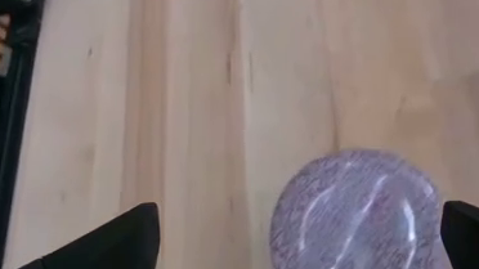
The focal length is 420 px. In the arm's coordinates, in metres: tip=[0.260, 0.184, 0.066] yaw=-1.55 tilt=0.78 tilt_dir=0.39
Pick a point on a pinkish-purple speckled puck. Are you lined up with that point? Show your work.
Pinkish-purple speckled puck: at (358, 240)
Spot straight below the gripper: (341, 244)
Gap right in the picture ≈ 0.006 m
Gap up in the picture ≈ 0.002 m
Picture right, in the arm's axes = (cos(yaw), sin(yaw)) = (cos(-1.55), sin(-1.55)) = (0.021, -1.000)
Picture up, in the arm's axes = (-sin(yaw), cos(yaw)) = (1.000, 0.021)
Move = gap right × picture right + gap up × picture up = 0.006 × (0.021, -1.000) + 0.002 × (1.000, 0.021) = (0.002, -0.006) m
Goal = tip + move = (0.260, 0.184) + (0.002, -0.006) = (0.262, 0.178) m
Distance to move = √(0.002² + (-0.006)²) = 0.006 m
Lined up (within 0.02 m)? 0.006 < 0.02, so yes
